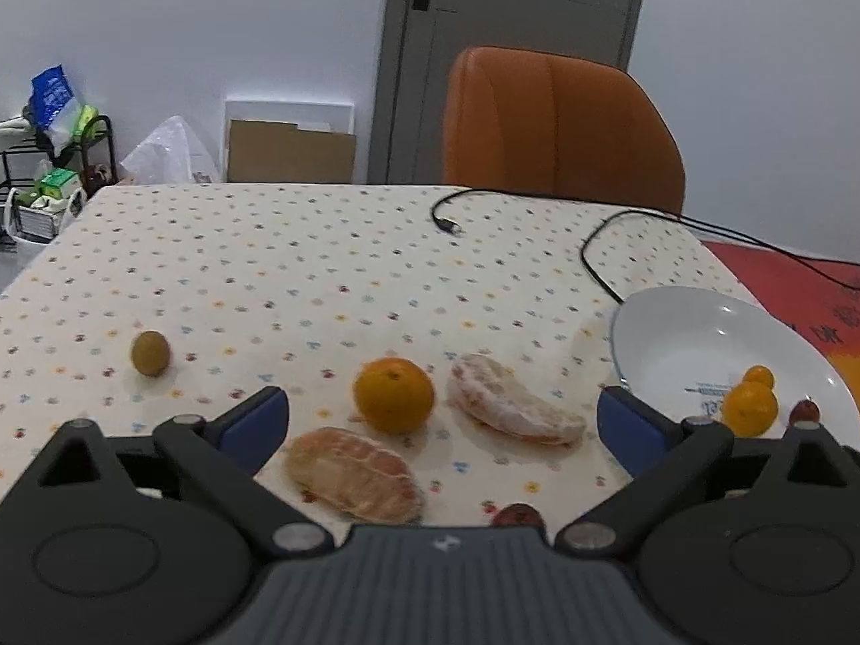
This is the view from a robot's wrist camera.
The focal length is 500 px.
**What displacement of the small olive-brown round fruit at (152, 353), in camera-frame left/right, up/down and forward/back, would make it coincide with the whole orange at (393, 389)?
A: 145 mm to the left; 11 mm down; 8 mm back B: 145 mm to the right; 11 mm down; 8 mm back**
B

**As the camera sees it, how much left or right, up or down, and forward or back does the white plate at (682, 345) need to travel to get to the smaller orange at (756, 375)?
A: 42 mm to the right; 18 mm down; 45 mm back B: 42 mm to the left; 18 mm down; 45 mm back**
A

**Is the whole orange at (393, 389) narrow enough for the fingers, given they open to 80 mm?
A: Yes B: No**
A

